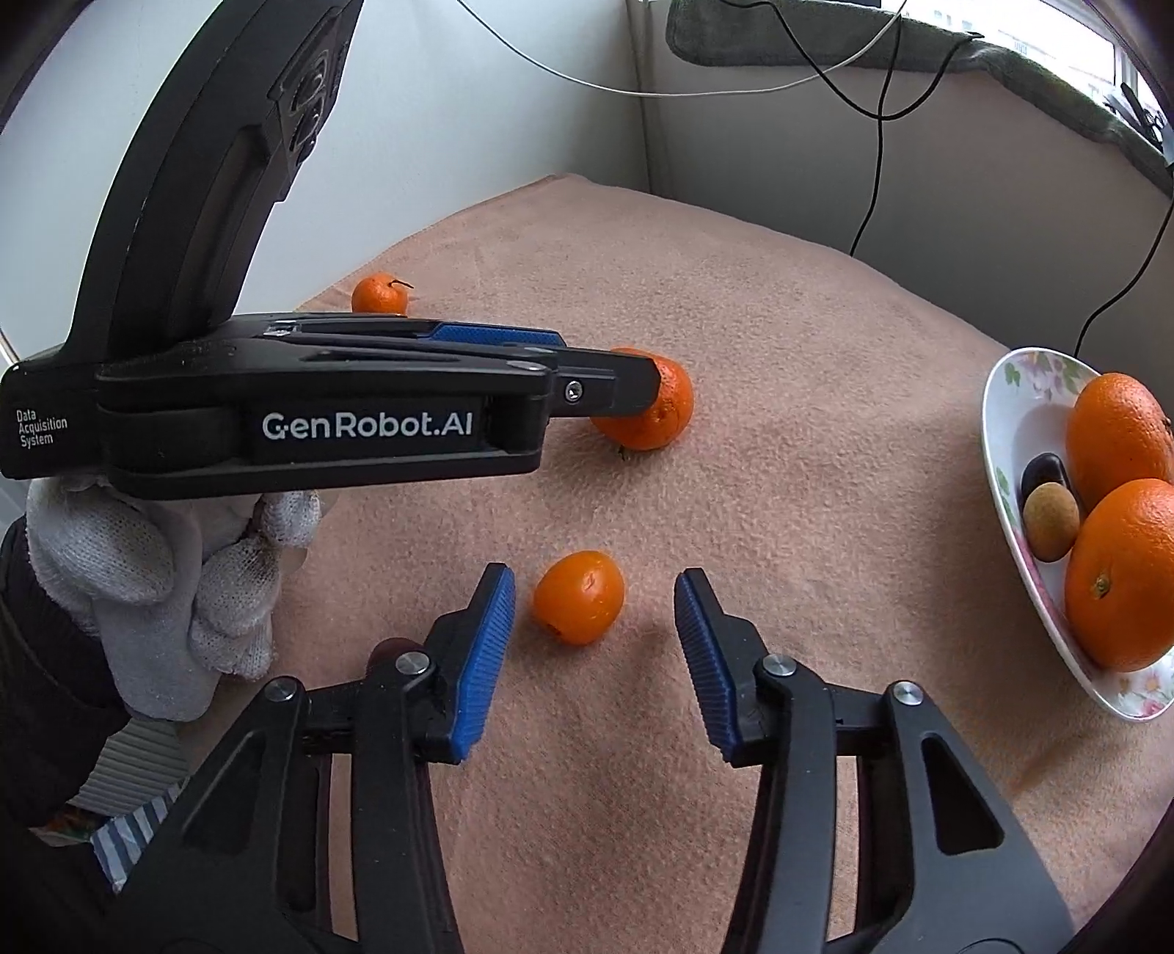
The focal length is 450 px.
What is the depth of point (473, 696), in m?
0.075
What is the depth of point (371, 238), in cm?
29.6
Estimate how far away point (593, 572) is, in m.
0.123
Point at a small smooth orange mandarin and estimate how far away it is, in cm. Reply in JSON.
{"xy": [579, 596], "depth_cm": 11.8}
